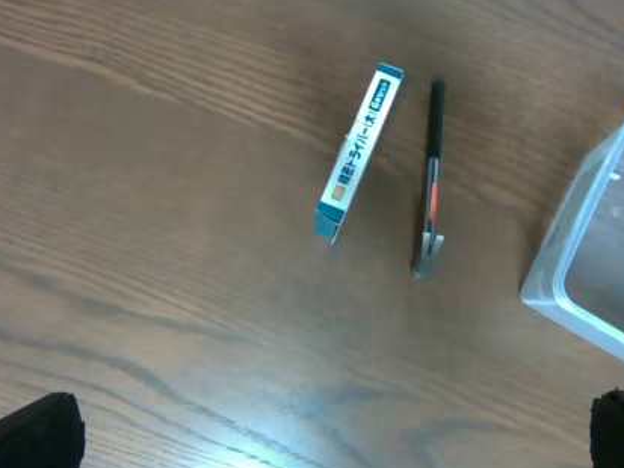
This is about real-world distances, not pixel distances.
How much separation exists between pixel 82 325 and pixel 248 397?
15.3 cm

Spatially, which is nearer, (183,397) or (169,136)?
(183,397)

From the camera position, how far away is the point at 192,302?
0.43m

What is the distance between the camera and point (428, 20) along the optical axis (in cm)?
47.9

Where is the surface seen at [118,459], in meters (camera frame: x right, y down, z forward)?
(-0.155, 0.183, 0.404)

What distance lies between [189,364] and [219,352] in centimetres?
2.7

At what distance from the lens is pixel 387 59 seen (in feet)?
1.54

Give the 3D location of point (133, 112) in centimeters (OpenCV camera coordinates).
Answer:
(-16.2, -11.1, 46.4)

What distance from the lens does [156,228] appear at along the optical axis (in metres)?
0.44

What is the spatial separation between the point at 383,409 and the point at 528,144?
0.28 meters

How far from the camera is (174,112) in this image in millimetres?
464

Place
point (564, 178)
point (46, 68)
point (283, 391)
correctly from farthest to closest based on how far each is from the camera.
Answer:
point (46, 68) > point (564, 178) > point (283, 391)

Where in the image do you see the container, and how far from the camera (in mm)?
(574,228), 348 mm

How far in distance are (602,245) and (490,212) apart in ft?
0.35

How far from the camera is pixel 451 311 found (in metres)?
0.42

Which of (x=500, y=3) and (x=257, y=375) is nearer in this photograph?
(x=257, y=375)

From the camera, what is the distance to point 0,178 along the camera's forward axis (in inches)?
17.87

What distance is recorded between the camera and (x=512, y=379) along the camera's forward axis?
0.41 m
